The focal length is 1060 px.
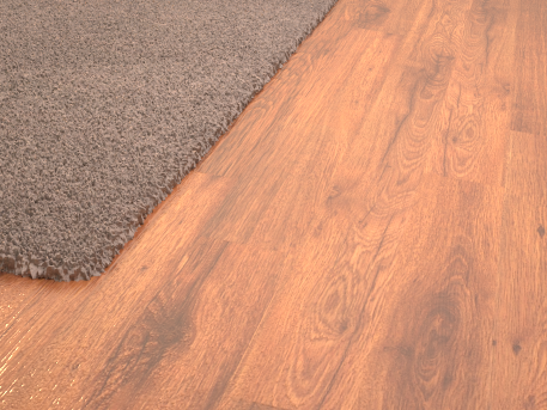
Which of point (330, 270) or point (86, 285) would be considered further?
point (330, 270)

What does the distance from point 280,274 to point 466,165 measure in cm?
53

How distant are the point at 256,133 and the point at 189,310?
23.7 inches

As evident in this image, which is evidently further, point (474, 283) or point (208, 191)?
point (208, 191)

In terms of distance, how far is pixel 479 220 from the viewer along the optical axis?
4.87 feet

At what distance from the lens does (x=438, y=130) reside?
5.98 ft

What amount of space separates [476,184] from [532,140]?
272 mm

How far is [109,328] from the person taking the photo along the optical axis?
43.5 inches

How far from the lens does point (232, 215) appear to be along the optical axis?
1405 millimetres

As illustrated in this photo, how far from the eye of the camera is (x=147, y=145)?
1.54m

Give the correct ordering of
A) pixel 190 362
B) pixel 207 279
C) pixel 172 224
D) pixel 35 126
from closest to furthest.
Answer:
pixel 190 362 < pixel 207 279 < pixel 172 224 < pixel 35 126

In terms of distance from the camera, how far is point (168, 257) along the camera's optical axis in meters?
1.27

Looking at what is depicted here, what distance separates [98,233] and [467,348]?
0.45 metres

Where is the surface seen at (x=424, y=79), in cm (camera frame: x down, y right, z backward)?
(-25, 30, -210)

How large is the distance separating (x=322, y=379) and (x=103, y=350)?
22 centimetres

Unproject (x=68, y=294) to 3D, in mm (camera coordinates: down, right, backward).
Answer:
(100, -227, -1161)

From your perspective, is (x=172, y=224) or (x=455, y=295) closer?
(x=455, y=295)

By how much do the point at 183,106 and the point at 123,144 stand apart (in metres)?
0.20

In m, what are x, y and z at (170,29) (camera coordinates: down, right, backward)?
(-0.35, -0.21, -2.16)

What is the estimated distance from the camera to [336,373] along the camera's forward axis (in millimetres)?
1074

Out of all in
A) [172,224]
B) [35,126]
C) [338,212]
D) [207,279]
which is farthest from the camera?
[35,126]

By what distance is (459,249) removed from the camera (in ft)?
4.55

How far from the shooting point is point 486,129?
1859 millimetres
